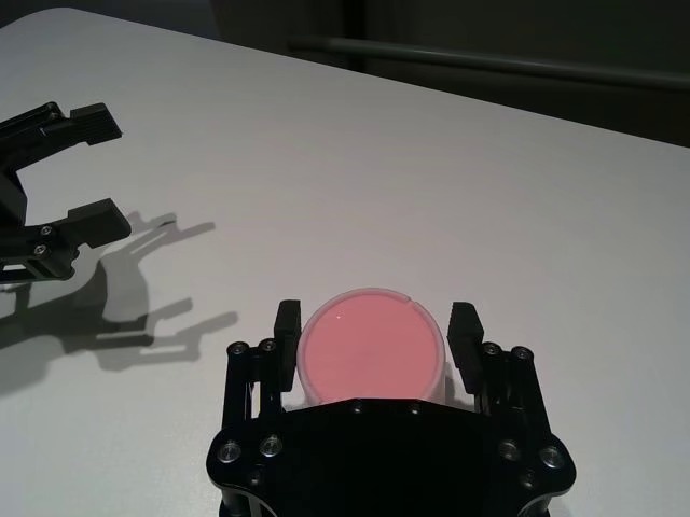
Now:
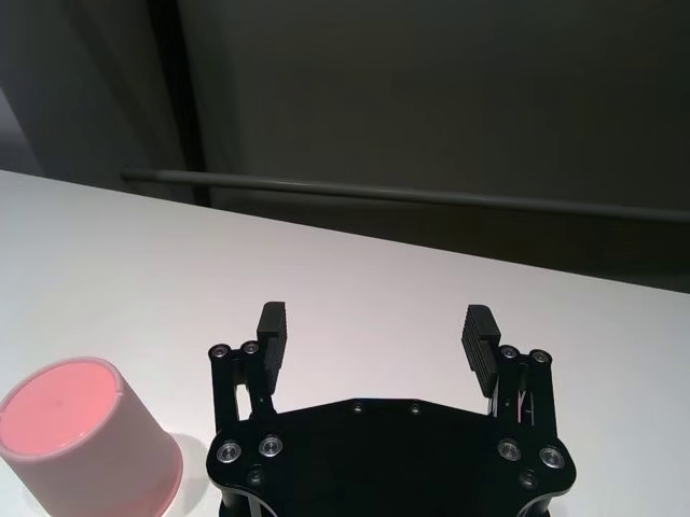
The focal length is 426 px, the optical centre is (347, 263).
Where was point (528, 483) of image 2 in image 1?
on the gripper
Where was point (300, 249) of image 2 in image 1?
[545, 149]
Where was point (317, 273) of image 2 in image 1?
[573, 183]
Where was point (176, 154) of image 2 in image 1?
[337, 17]
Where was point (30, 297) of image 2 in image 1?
[244, 184]
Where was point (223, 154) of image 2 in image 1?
[389, 19]
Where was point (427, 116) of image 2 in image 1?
out of view
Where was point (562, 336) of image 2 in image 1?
out of view
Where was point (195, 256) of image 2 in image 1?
[414, 149]
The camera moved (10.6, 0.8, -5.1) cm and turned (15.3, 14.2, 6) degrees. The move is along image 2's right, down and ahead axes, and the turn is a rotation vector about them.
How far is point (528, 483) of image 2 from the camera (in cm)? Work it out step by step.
Match in image 1: it moves with the camera, so can't triangulate
Estimated depth ≈ 10.1 cm
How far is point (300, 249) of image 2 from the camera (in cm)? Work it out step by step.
Match in image 1: (545, 149)
Lens distortion: small
With the camera's turn undone = (545, 149) rotated by (-15.3, -14.2, -6) degrees = (417, 257)
Parallax in x = 417 − 300 = 117 px
Pixels from centre = 417 − 347 = 70 px
Depth = (focal length × move right − pixels from centre × move ahead) ÷ parallax = (426 × 10.6 − 70 × (-5.1)) ÷ 117 = (4515.6 − (-357)) ÷ 117 = 4872.6 ÷ 117 = 41.6 cm
